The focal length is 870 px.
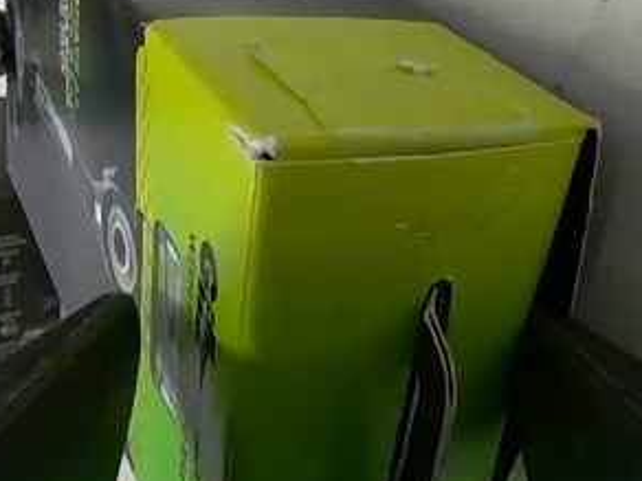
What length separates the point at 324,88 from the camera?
0.12 metres

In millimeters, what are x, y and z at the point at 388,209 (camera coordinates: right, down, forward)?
(8, -4, 109)

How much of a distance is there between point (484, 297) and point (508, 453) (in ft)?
0.13

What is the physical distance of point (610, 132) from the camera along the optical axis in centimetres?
13.8

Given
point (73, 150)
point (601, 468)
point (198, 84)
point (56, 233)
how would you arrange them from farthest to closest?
point (56, 233) → point (73, 150) → point (198, 84) → point (601, 468)

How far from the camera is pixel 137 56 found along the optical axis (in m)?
0.14

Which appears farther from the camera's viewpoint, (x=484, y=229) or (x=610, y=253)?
(x=610, y=253)

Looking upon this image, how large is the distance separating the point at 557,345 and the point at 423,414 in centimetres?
2.1

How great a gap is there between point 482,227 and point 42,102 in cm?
14.9

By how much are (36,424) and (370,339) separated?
0.04m

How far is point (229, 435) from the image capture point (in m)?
0.12

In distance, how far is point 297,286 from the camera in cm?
11.0

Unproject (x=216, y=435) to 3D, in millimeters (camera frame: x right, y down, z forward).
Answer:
(-15, 27, 124)

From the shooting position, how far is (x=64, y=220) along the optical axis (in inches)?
8.71

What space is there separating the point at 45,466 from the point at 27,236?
344mm

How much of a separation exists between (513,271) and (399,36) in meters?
0.05

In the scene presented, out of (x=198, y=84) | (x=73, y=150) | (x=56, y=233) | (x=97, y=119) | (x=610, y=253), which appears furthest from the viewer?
(x=56, y=233)

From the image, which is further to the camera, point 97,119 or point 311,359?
point 97,119

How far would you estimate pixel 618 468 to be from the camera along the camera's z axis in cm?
9.0

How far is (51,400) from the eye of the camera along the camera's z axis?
10.6 centimetres

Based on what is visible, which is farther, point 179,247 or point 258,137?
point 179,247

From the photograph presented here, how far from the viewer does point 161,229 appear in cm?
14.2

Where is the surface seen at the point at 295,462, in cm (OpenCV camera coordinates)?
(-0.4, 3.1, 12.3)
